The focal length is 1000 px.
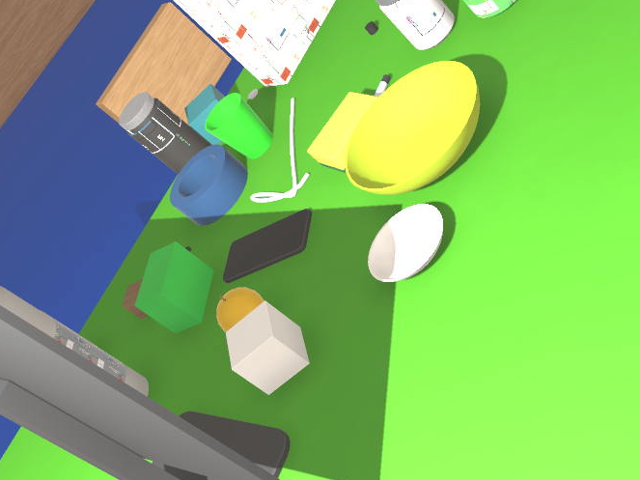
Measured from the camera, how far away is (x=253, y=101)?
1591 millimetres

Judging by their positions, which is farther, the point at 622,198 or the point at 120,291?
the point at 120,291

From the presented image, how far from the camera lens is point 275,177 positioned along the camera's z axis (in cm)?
140.7

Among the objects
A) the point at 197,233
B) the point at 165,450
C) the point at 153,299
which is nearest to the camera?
the point at 165,450

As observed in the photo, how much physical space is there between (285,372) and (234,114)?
1.477 ft

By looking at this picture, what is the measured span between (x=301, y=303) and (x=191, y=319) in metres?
0.194

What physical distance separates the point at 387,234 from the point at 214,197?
37.4cm

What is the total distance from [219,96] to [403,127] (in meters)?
0.441

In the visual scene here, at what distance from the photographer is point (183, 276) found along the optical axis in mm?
1324

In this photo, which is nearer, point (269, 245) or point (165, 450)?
point (165, 450)

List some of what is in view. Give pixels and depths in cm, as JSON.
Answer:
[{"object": "bowl", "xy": [414, 129], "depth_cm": 123.1}, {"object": "block", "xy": [175, 288], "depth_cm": 130.5}, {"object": "cup", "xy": [238, 127], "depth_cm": 143.0}]

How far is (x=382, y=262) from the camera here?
111.8cm

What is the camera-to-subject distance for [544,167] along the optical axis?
3.418 feet

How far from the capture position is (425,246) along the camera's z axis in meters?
1.093

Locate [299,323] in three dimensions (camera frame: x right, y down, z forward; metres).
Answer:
(-0.024, 0.098, 1.174)

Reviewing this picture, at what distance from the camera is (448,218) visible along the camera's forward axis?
1.100 metres

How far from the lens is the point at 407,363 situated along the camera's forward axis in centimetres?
101.3

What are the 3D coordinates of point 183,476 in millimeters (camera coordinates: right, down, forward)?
(-155, 270, 1139)
